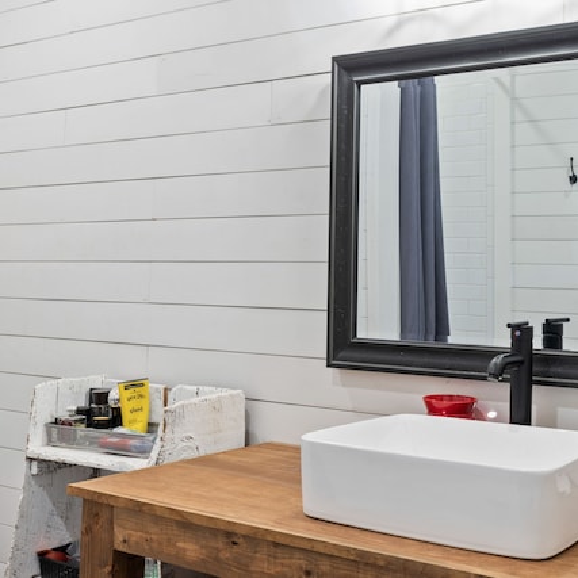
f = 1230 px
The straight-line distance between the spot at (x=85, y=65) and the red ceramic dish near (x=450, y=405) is 150 cm.
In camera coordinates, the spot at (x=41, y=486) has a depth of 299 cm.
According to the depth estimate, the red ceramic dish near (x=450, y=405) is 255 cm from the camera.
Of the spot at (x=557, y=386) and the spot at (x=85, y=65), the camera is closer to the spot at (x=557, y=386).
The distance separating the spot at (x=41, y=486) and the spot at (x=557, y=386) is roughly 132 cm.
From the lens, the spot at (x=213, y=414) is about 281 cm away.
